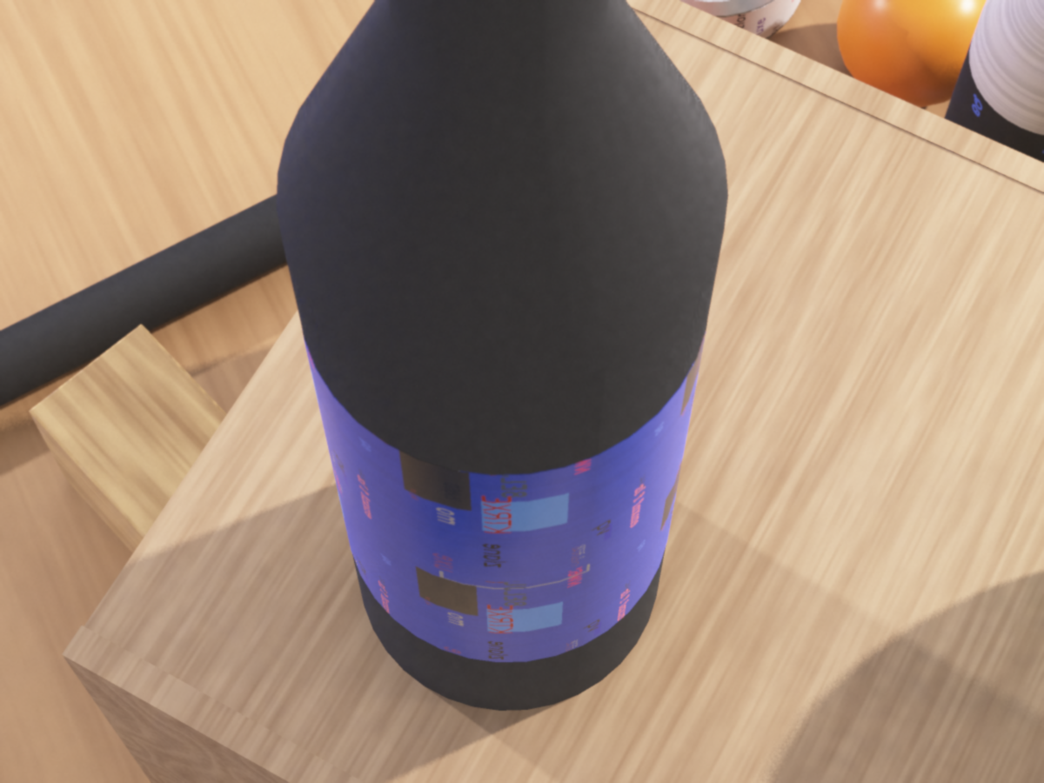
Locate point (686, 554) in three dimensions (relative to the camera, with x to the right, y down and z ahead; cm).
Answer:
(4.2, 4.1, 50.3)

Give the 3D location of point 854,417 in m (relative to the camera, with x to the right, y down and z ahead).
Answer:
(0.087, 0.007, 0.519)

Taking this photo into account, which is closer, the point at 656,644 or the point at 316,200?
the point at 316,200

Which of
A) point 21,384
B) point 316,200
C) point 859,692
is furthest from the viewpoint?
point 21,384

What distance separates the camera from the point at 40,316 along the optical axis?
2.393 feet

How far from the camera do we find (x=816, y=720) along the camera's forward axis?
19.09 inches

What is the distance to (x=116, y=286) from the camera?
733mm

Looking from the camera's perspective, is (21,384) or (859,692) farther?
(21,384)

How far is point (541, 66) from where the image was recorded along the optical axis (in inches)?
10.89

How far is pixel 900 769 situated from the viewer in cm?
48.0

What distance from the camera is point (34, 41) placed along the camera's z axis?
0.810m

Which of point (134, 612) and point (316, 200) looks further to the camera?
point (134, 612)

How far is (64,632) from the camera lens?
27.69 inches

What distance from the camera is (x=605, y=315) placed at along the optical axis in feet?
1.025

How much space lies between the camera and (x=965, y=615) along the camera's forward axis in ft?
1.628

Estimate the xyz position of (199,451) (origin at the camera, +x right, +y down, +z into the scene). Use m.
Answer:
(-0.108, 0.020, 0.665)

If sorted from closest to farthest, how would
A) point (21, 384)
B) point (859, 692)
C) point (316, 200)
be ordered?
1. point (316, 200)
2. point (859, 692)
3. point (21, 384)

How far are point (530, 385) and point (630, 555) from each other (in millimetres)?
107

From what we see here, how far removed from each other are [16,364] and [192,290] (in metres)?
0.070

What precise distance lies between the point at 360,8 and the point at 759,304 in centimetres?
33.9

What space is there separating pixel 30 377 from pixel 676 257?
457mm

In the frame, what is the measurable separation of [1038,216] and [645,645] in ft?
0.543

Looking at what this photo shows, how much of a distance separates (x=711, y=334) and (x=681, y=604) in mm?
76
